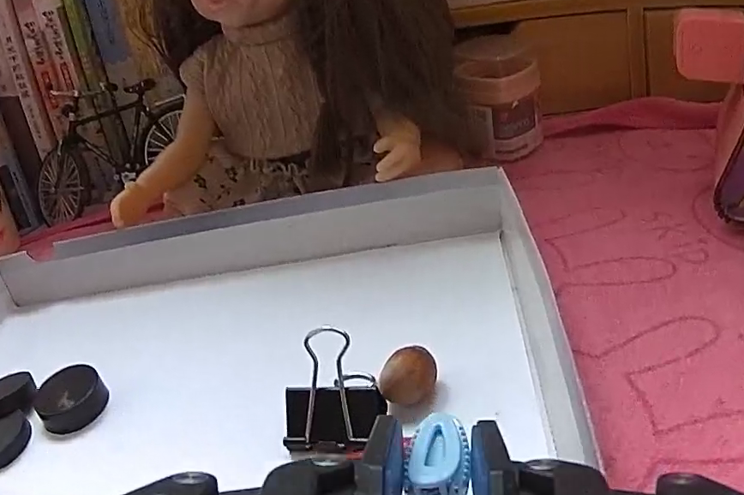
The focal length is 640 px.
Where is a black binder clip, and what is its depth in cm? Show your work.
Position in the image: (325, 420)
Opposite edges: (286, 388), (379, 391)
Span in the image = sqrt((379 - 286)^2 + (391 - 388)^2) = 93 px
True span ≈ 3.3 cm
Depth = focal length * true span / span in the image = 640 * 3.3 / 93 = 22.7 cm
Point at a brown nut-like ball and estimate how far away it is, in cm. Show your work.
Position in the image: (406, 381)
Opposite edges: (407, 346), (407, 406)
Span in the image = 406 - 346 = 60 px
True span ≈ 2.1 cm
Depth = focal length * true span / span in the image = 640 * 2.1 / 60 = 22.4 cm
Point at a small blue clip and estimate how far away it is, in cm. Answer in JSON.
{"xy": [440, 481], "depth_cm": 11.7}
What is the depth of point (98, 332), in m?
0.30
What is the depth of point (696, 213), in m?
0.32
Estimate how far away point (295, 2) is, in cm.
31.9
